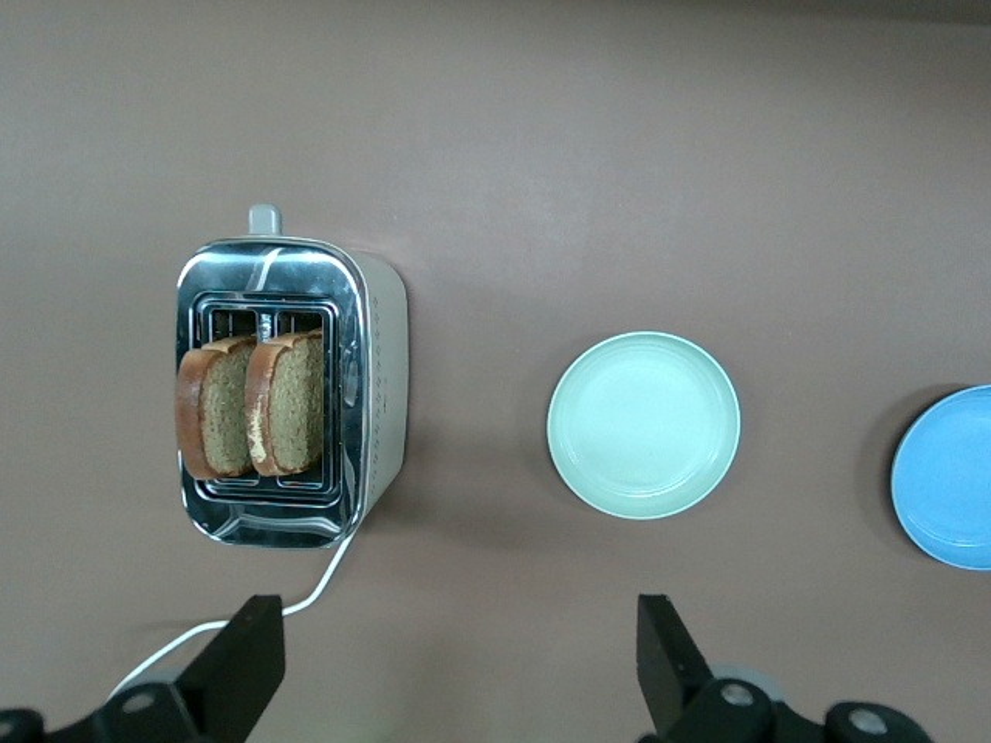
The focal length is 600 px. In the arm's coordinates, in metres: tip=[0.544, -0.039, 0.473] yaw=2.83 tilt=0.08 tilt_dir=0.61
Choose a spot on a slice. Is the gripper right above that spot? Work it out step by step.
Slice: at (211, 434)
Where the gripper would land: (513, 366)
Offset right in the image ≈ -0.215 m
Offset up in the image ≈ -0.017 m
Image right, in the arm's axes = (cos(yaw), sin(yaw)) = (cos(2.83), sin(2.83)) = (-0.952, 0.307)
Image up, in the arm's axes = (-sin(yaw), cos(yaw)) = (-0.307, -0.952)
Move = offset right * image right + offset up * image up = -0.215 * (-0.952, 0.307) + (-0.017) * (-0.307, -0.952) = (0.210, -0.050) m
Goal = tip + move = (0.544, -0.039) + (0.210, -0.050) = (0.754, -0.089) m
Length of the move = sqrt(0.210^2 + (-0.050)^2) = 0.216 m
Lined up (within 0.02 m)? 0.216 >= 0.02, so no
